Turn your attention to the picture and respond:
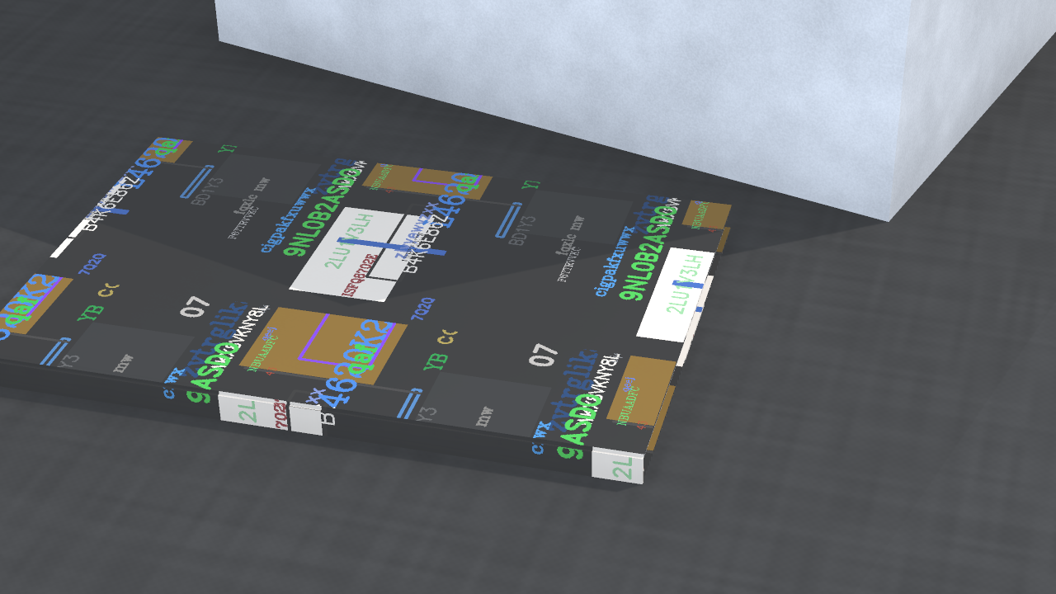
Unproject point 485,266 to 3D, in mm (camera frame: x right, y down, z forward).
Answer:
(-14, -10, 637)

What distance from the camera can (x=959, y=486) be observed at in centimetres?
55.2

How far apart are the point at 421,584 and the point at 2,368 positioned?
0.163 metres

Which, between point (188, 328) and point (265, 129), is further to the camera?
point (265, 129)

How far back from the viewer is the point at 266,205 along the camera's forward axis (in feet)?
2.210

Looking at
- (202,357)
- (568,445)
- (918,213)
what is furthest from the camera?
(918,213)

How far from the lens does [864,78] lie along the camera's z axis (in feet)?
2.152

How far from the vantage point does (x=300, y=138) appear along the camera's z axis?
0.737 meters

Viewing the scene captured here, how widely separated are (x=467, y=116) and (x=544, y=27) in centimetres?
5.3

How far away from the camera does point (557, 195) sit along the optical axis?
67.6 cm

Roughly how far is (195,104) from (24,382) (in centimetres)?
19.6

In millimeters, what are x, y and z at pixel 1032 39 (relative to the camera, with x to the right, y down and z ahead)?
(203, -104, 779)

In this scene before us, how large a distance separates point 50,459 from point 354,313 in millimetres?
106

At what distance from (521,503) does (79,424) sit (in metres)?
0.140

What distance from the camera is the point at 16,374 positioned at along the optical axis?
59.6 cm

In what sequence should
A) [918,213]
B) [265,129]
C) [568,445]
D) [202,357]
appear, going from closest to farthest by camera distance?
[568,445], [202,357], [918,213], [265,129]

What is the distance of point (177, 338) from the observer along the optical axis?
60.4cm

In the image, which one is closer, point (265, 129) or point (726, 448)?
point (726, 448)

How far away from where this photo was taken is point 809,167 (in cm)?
68.5

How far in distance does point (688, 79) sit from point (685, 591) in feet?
0.781

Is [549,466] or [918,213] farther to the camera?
[918,213]

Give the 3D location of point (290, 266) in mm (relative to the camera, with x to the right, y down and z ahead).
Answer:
(-78, -10, 639)

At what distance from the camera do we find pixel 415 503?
54.9 centimetres
